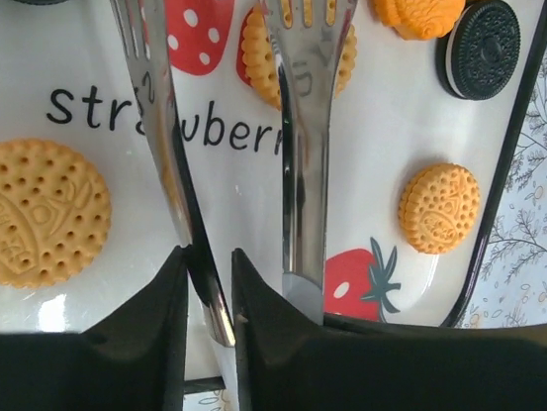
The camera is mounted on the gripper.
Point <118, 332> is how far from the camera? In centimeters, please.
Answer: 7.4 cm.
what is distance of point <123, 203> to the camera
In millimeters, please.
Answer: 148 mm.
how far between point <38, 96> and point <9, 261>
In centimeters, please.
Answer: 5.2 cm.
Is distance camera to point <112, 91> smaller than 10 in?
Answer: Yes.
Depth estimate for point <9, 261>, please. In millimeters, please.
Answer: 122 mm.
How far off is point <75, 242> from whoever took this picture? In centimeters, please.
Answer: 13.1 cm.
